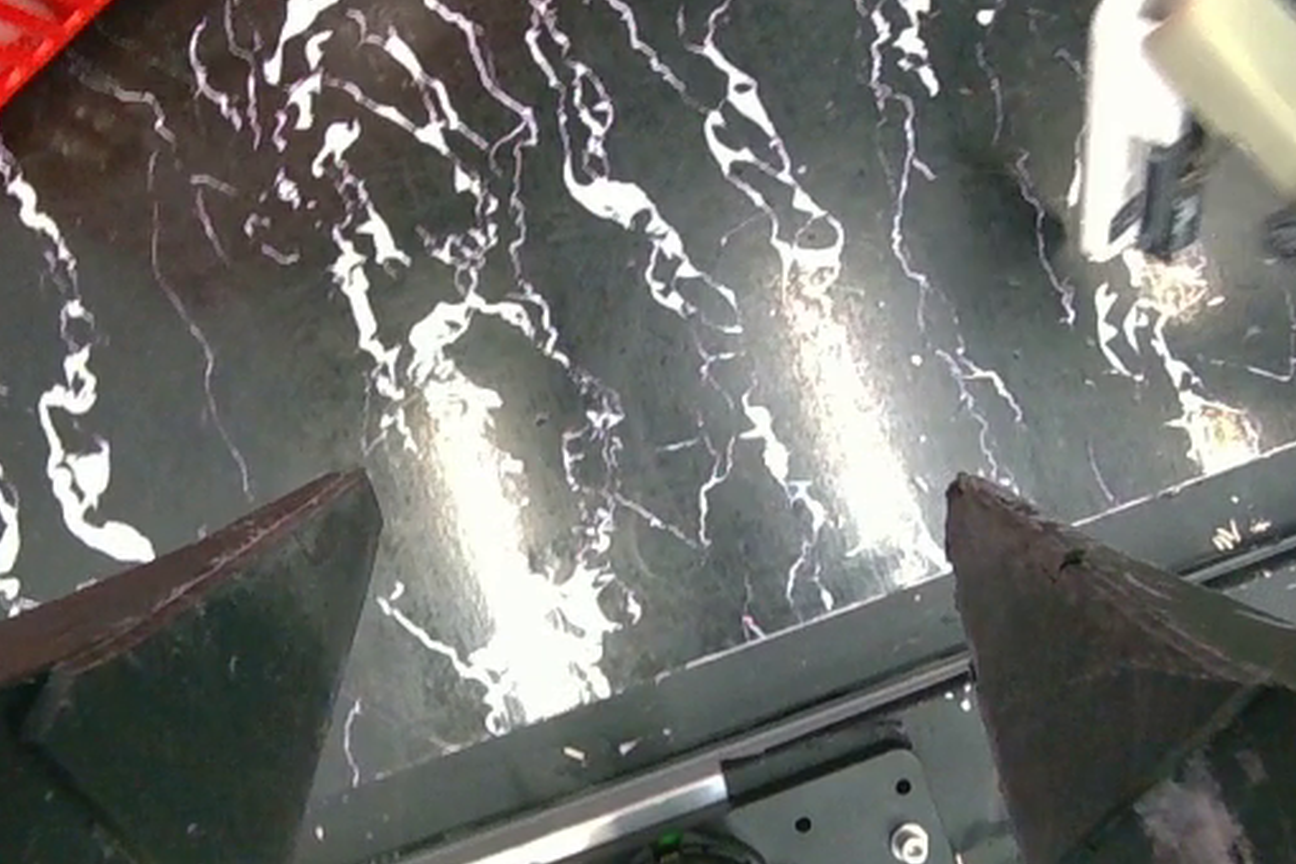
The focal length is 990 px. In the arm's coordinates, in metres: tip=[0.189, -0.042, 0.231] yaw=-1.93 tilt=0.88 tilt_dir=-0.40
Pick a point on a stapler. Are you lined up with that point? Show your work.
Stapler: pixel (1236, 74)
Where the gripper would land if lowered straight down: (628, 421)
Error right in the picture: about 0.156 m
Error up in the picture: about 0.098 m
Picture right, in the arm's axes = (cos(yaw), sin(yaw)) = (cos(-1.93), sin(-1.93)) = (-0.352, -0.936)
Picture up, in the arm's axes = (-sin(yaw), cos(yaw)) = (0.936, -0.352)
Move = error right * picture right + error up * picture up = 0.156 * (-0.352, -0.936) + 0.098 * (0.936, -0.352) = (0.037, -0.181) m
Goal = tip + move = (0.189, -0.042) + (0.037, -0.181) = (0.226, -0.223) m
Distance to move = sqrt(0.037^2 + (-0.181)^2) = 0.185 m
Lined up (within 0.02 m)? 0.185 >= 0.02, so no
